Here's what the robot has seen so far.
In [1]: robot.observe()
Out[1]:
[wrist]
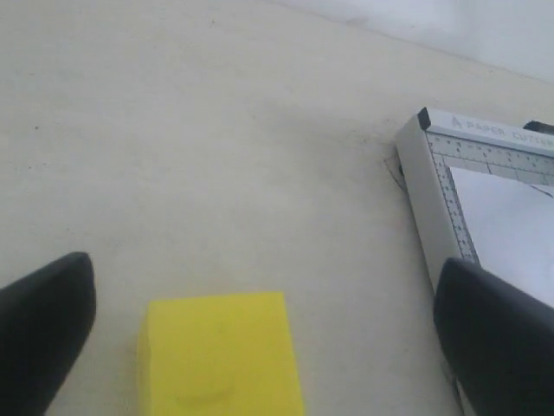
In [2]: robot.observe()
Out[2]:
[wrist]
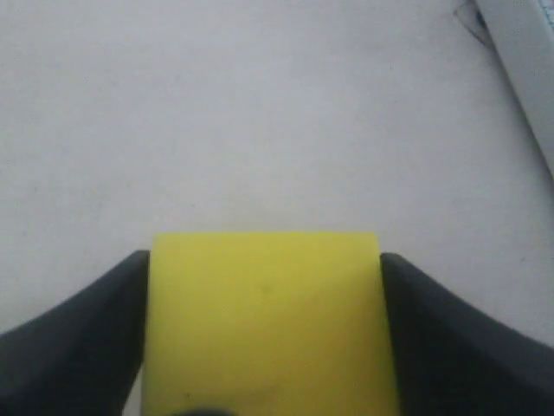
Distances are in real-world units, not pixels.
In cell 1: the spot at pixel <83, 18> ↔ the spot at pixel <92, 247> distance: 7.8 inches
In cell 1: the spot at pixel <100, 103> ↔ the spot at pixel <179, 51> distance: 3.4 inches
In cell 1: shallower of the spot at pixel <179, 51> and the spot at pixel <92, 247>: The spot at pixel <92, 247>
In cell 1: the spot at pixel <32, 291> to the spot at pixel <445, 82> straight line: 17.0 inches
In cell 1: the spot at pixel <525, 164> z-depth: 13.2 inches
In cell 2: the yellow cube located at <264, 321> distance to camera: 4.2 inches
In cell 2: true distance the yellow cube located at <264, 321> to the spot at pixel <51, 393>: 2.1 inches
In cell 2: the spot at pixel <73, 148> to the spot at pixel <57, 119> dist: 0.7 inches
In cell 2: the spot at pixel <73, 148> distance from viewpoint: 7.9 inches
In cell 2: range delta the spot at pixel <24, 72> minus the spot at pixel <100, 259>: 1.4 inches
